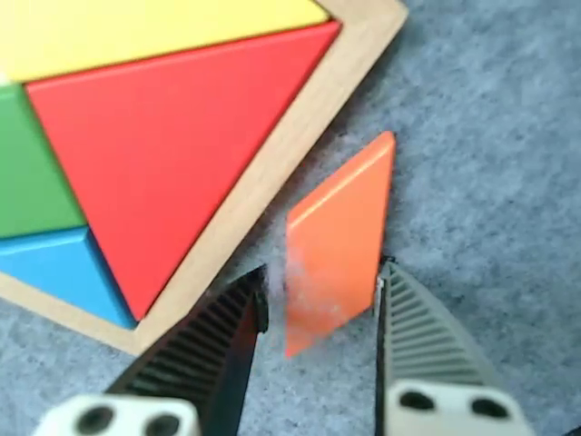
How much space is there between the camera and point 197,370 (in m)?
0.088

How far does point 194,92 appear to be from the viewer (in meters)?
0.090

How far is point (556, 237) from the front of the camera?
0.370 feet

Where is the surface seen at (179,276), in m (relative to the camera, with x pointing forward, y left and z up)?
(0.114, 0.031, -0.016)

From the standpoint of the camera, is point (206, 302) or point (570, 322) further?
point (570, 322)

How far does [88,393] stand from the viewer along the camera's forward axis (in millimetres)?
148

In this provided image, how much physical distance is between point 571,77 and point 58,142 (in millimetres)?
119

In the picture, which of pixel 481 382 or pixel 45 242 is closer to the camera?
pixel 481 382

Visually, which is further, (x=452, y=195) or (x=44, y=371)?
(x=44, y=371)

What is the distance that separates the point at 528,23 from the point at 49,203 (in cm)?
11.9

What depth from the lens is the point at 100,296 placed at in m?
0.116

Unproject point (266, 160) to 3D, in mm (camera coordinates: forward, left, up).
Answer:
(97, 6, 14)

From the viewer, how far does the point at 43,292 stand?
118 millimetres

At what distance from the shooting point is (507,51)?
9.2 centimetres

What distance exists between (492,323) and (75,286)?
0.124 meters

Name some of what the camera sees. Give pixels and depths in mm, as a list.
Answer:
- tray (300, 153): 96 mm

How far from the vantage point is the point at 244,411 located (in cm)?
15.1

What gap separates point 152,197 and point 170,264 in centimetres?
2.0
